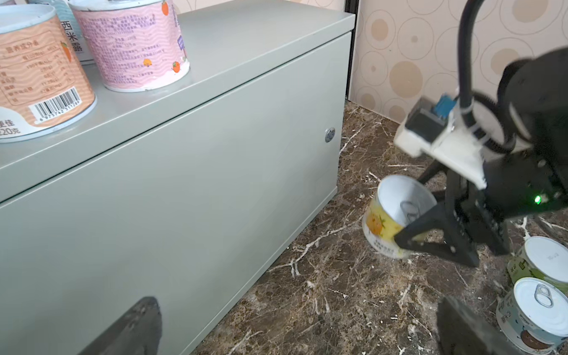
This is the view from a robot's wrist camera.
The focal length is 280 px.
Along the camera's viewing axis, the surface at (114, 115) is 211 millimetres out.
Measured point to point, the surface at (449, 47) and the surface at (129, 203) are 772 millimetres apart.
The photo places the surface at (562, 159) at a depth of 200 millimetres.
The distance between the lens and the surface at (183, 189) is 289 millimetres.
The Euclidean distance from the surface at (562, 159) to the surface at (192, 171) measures 314 millimetres.
